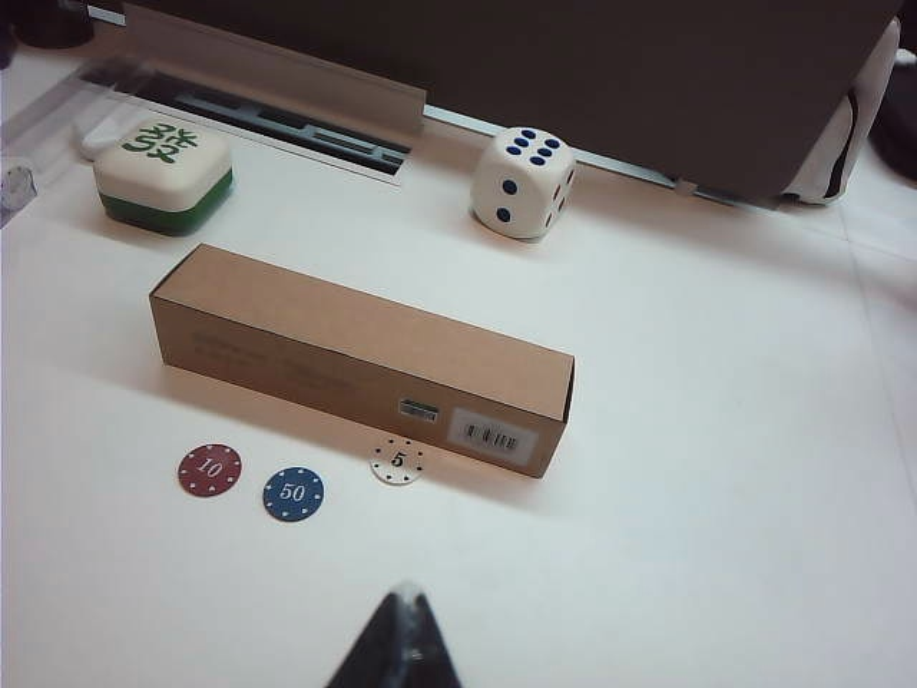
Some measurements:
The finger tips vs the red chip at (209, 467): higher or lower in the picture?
lower
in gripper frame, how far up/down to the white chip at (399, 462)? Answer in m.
down by 0.231
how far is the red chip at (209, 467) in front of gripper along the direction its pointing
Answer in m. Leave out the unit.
0.260
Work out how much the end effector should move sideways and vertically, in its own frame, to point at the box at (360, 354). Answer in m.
left by 0.069 and down by 0.154
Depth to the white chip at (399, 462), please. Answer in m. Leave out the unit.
0.460
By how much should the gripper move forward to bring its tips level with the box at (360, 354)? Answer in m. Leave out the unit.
0.304
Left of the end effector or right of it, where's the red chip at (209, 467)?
left
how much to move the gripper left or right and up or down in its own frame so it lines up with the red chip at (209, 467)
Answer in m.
left by 0.167 and down by 0.216
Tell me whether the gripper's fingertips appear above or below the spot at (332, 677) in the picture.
above
